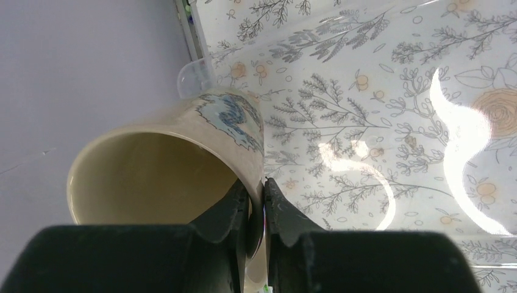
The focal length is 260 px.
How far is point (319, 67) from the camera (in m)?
0.250
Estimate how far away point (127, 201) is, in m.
0.146
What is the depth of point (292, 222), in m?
0.082
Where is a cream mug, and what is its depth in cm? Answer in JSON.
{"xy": [158, 169], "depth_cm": 16.9}
